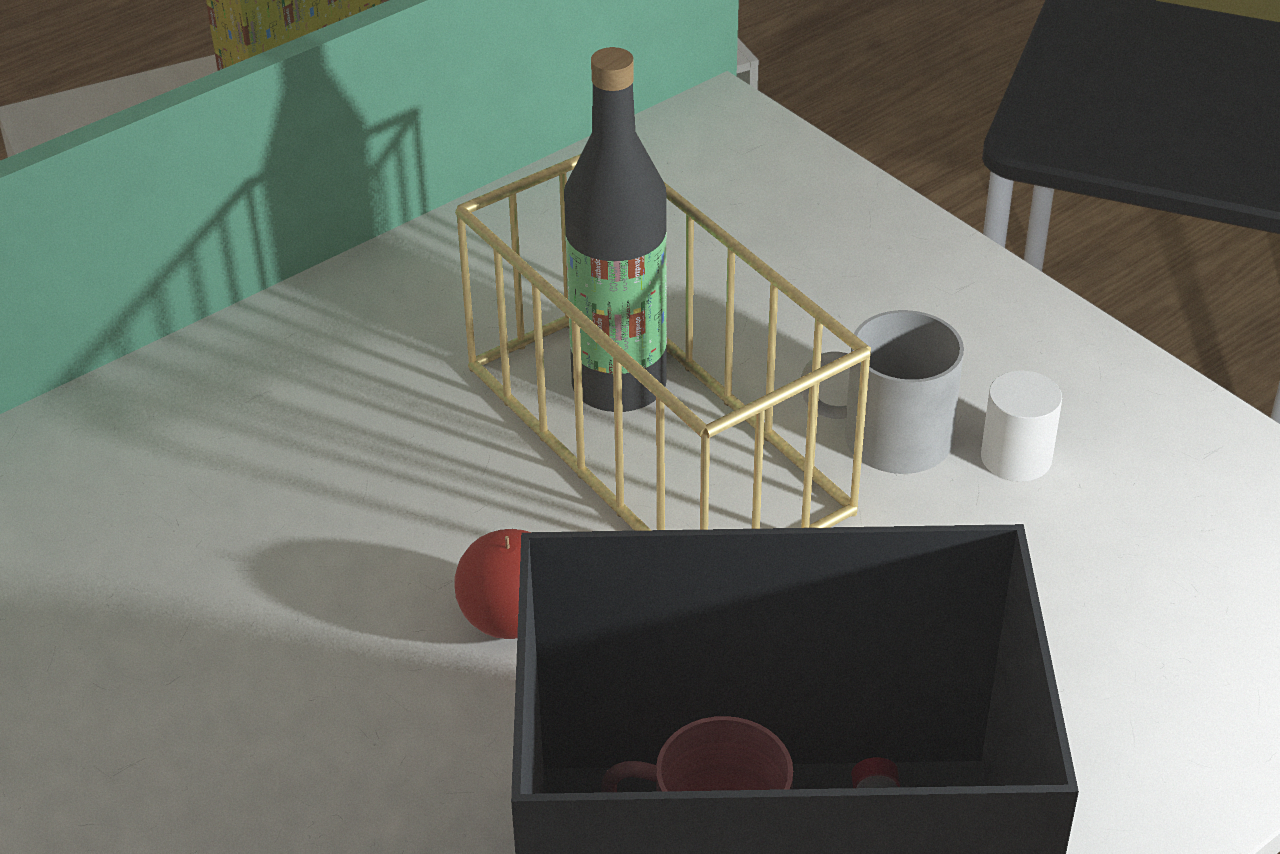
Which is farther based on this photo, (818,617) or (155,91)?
(155,91)

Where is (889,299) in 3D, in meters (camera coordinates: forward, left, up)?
(1.790, -0.208, 0.106)

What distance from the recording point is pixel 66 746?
144.6cm

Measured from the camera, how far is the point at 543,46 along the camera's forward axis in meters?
1.871

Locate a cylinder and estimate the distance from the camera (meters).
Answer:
[1021,425], 1.589 meters

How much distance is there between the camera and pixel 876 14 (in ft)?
11.888

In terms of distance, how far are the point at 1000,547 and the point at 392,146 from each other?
0.745m

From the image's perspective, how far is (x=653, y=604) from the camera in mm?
1319

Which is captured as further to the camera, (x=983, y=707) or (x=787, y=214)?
(x=787, y=214)

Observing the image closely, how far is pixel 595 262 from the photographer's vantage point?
1.593m

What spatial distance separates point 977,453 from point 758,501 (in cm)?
22.5

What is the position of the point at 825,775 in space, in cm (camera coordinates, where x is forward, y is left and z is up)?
(141.8, -12.2, -23.0)

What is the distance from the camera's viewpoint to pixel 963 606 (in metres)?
1.324

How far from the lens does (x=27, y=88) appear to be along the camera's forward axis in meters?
3.482

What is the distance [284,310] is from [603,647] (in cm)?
57.0

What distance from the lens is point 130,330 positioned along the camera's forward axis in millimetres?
1737

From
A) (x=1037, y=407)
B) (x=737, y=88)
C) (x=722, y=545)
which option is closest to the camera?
(x=722, y=545)

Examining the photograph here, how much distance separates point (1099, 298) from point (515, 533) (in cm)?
174.9
